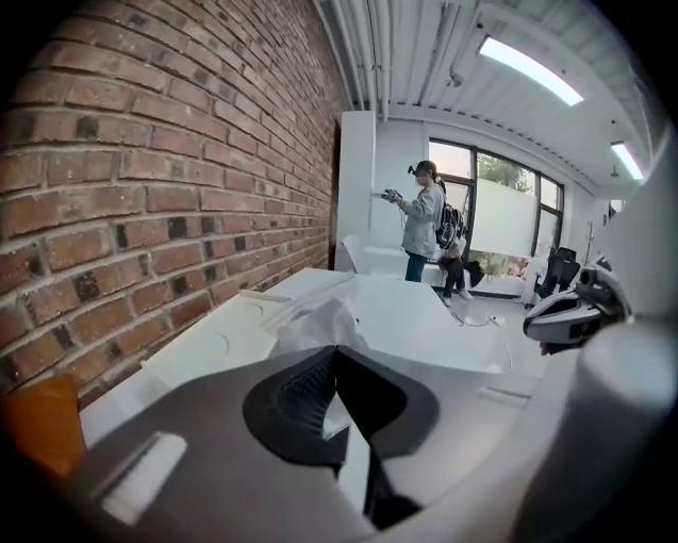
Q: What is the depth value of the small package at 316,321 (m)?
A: about 0.122 meters
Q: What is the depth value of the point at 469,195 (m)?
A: about 2.247 meters
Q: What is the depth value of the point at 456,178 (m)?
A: about 2.182 meters
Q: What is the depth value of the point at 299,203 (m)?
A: about 0.736 meters
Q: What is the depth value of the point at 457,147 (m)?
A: about 2.004 meters
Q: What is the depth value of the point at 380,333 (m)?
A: about 0.348 meters
